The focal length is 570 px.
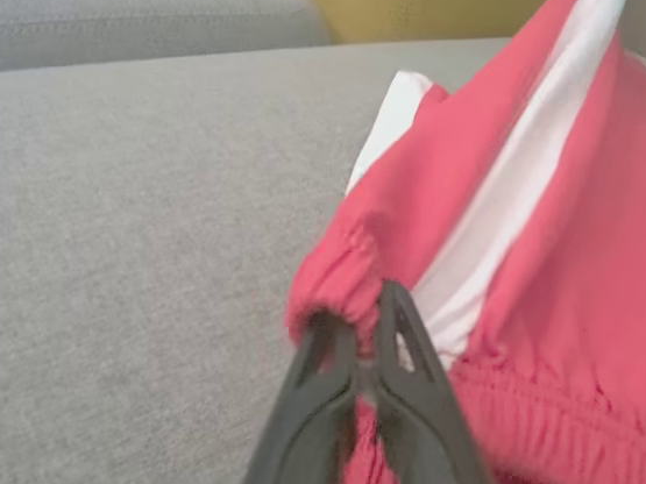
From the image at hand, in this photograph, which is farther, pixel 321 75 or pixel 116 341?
pixel 321 75

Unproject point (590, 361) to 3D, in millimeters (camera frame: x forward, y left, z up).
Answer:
(118, -58, -26)

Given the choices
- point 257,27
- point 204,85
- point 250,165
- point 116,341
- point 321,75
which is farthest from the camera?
point 257,27

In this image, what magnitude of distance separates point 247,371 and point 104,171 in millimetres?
119

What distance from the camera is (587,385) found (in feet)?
0.373

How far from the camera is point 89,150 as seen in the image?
26.1 cm

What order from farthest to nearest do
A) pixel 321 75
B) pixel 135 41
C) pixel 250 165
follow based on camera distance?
1. pixel 135 41
2. pixel 321 75
3. pixel 250 165

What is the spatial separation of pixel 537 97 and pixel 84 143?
0.198m

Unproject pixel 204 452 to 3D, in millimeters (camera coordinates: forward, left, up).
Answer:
(161, 33, -59)

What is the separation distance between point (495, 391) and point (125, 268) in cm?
14.2

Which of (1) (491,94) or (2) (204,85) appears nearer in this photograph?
(1) (491,94)

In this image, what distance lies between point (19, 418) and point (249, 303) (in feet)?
0.252

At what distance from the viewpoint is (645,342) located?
0.409 ft

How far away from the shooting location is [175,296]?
199mm

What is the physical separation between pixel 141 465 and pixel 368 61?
0.324 meters

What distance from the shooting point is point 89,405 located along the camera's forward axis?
0.542ft

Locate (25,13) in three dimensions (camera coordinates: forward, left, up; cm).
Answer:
(46.3, 23.5, 18.1)

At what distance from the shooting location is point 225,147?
278 millimetres

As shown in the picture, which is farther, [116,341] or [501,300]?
[116,341]

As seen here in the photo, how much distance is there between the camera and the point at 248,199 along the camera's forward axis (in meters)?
0.246

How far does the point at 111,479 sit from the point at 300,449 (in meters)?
0.105

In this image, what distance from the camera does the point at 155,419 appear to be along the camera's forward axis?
0.542 feet

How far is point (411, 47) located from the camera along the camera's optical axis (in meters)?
0.457
